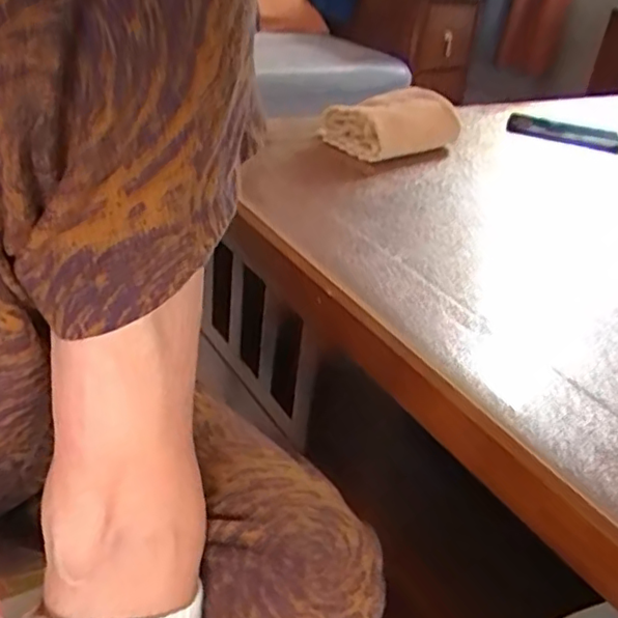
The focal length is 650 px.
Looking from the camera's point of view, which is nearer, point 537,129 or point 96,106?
point 96,106

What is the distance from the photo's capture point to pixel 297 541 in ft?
1.043

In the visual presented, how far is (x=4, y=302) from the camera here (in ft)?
0.775

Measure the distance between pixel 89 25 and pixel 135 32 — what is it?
1.2 centimetres

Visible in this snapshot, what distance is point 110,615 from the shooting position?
0.275 metres

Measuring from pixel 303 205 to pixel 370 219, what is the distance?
0.199ft

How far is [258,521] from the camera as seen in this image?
1.058 feet

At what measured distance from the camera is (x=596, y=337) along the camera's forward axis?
44.7 centimetres

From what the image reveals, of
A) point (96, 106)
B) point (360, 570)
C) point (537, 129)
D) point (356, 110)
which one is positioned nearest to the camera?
point (96, 106)

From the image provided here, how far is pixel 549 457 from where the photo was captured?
0.333 meters

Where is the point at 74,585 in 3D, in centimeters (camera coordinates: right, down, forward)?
(-10.1, 11.9, 27.9)

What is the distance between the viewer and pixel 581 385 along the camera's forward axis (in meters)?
0.401

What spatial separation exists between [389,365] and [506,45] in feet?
8.551

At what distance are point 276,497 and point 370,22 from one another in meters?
1.712

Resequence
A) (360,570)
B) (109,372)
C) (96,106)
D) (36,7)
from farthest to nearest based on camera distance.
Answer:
(360,570)
(109,372)
(96,106)
(36,7)

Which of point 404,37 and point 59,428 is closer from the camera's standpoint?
point 59,428

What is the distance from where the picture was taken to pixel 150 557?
0.903ft

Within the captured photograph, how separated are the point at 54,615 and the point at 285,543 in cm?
10.7

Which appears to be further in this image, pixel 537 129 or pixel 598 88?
pixel 598 88

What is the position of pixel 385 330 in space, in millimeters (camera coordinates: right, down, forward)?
(50, 14, 423)

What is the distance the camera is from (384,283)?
18.66 inches

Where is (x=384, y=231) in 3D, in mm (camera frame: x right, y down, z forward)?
(64, -66, 552)

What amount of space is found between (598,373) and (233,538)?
0.821 ft
